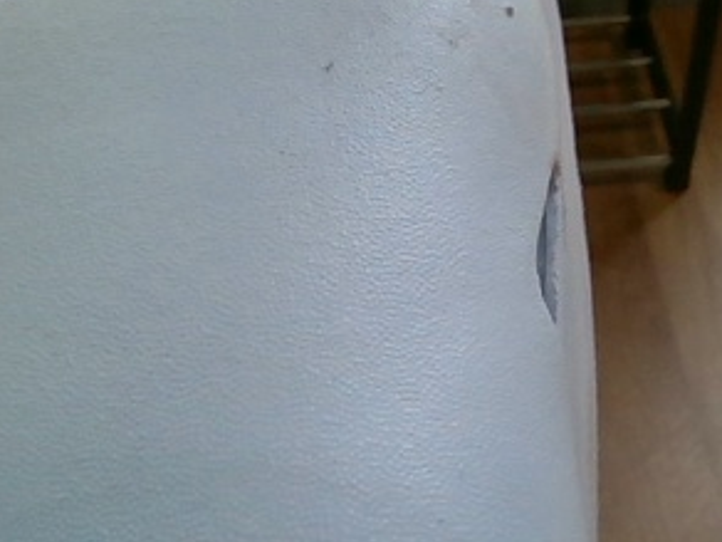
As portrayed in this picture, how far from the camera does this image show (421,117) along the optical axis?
96 mm

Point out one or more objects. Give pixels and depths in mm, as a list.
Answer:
- sandal (199,285): 87 mm

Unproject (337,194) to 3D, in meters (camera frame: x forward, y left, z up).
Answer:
(0.091, 0.002, 0.007)

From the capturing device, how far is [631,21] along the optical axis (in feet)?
2.81

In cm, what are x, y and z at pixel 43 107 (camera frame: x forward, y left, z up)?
(10.3, 3.0, 1.5)

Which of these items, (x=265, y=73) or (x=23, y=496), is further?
(x=265, y=73)

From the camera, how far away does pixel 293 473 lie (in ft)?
0.25

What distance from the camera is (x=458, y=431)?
0.08 m

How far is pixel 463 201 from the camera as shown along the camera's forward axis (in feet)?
0.30

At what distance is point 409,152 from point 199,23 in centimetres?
2.6

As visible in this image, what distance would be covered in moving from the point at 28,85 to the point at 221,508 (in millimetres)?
52

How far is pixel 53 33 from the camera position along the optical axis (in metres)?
0.11

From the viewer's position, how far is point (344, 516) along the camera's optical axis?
74 mm

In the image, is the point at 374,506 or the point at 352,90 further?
the point at 352,90

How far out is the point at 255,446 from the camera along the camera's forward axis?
3.05 inches
